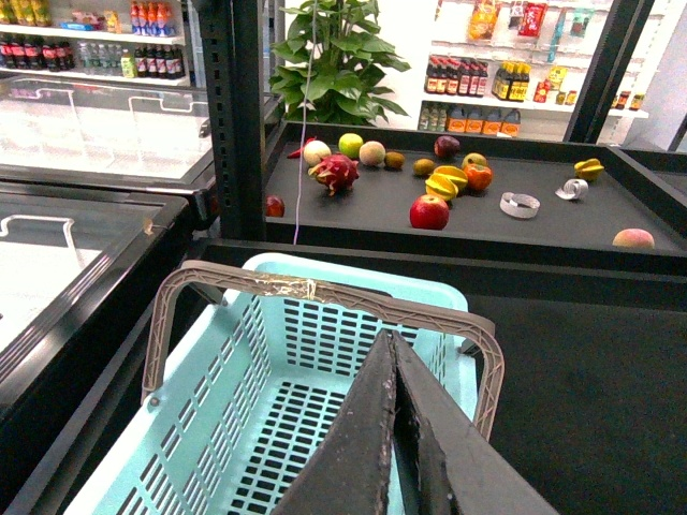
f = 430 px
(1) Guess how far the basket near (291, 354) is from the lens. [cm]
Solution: Around 65.1 cm
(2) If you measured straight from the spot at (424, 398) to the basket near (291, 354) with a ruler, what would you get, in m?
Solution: Around 0.592 m
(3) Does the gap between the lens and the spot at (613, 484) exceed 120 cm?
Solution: Nope
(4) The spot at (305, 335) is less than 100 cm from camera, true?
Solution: Yep
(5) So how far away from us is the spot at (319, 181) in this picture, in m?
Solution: Around 1.188 m
